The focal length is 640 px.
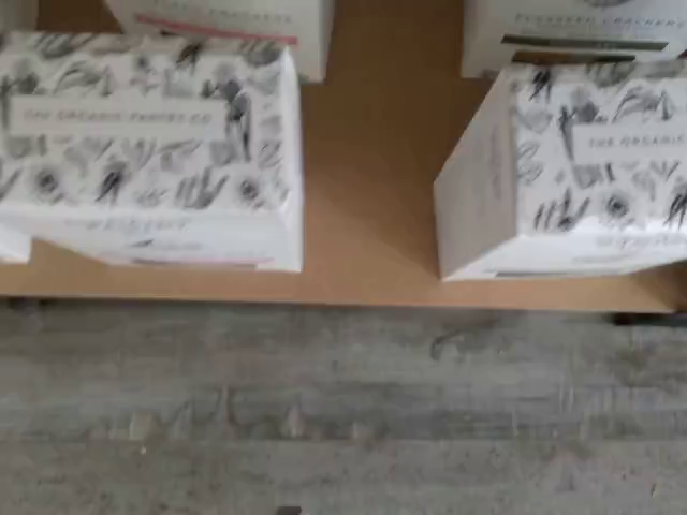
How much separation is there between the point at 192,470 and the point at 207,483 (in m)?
0.014

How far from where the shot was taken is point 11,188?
231mm

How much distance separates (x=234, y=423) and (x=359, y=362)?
0.100 metres

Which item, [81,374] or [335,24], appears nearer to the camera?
[335,24]

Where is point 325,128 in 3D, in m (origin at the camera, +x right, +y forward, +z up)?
(-0.018, 0.424, 0.092)

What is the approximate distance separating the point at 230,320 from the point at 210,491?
121 mm

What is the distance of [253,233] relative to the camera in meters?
0.275

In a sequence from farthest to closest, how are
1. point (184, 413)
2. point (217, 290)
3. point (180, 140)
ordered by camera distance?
point (184, 413)
point (217, 290)
point (180, 140)

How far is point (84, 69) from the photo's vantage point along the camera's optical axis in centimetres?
23.3

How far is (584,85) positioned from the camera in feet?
0.791

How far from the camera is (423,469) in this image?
18.39 inches

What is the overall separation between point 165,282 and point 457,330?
21.4 cm

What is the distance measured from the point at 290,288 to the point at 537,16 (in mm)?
213

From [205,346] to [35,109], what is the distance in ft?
0.877

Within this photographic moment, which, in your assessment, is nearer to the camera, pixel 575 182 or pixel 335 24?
pixel 575 182

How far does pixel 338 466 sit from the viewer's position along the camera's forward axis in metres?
0.465

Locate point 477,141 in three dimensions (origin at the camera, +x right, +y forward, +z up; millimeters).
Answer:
(56, 291, 58)

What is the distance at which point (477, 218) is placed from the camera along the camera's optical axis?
301 millimetres

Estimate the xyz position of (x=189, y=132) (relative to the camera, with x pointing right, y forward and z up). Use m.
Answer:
(-0.058, 0.231, 0.049)

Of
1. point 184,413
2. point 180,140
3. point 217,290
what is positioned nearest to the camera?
point 180,140

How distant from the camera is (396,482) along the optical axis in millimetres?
465

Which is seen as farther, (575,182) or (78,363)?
(78,363)

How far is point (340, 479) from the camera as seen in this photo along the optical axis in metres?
0.464
